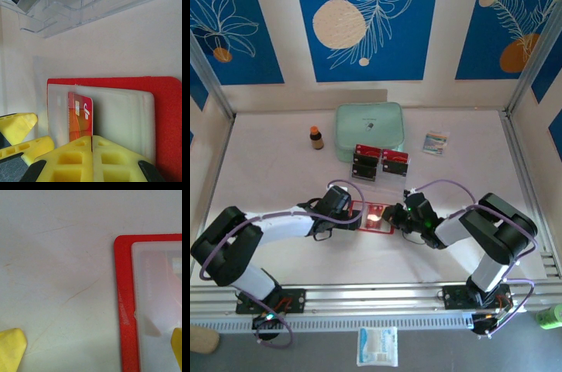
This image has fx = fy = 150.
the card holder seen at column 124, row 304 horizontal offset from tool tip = right 1.9 centimeters
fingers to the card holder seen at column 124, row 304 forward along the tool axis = 1.5 centimeters
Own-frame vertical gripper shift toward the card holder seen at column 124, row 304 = up
